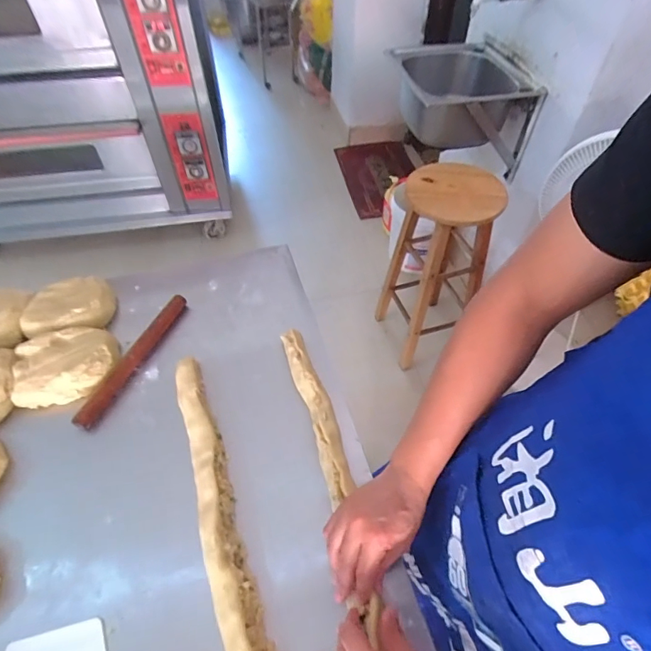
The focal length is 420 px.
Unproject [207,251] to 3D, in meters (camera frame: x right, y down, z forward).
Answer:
(-0.576, -0.364, 2.038)

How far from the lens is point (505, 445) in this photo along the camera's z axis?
0.405 m

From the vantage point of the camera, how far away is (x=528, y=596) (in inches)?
13.64

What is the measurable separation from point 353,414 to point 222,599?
3.351 ft

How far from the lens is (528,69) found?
126.1 centimetres

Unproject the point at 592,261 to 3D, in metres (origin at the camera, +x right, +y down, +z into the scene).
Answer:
(0.211, -0.051, 0.329)

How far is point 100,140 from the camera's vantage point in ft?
5.289

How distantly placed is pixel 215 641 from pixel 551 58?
1529 mm

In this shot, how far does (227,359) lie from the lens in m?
0.799

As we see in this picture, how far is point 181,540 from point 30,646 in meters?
0.190

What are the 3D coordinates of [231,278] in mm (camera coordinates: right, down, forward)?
(-189, -95, 839)

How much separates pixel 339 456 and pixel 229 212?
63.94 inches

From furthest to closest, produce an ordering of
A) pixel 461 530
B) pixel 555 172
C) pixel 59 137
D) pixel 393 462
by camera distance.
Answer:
pixel 59 137
pixel 555 172
pixel 393 462
pixel 461 530

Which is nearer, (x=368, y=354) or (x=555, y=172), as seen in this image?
(x=555, y=172)

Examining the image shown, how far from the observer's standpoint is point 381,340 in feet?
5.654

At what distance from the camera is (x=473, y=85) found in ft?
4.672

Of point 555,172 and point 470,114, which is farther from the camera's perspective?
point 470,114

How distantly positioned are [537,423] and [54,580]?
23.72 inches

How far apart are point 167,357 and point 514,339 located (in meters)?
0.562

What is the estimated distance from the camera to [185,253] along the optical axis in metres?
2.007

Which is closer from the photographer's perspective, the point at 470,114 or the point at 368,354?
the point at 470,114

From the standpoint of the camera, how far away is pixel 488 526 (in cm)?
39.5

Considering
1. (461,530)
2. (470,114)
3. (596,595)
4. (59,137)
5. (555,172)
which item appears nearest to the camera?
(596,595)
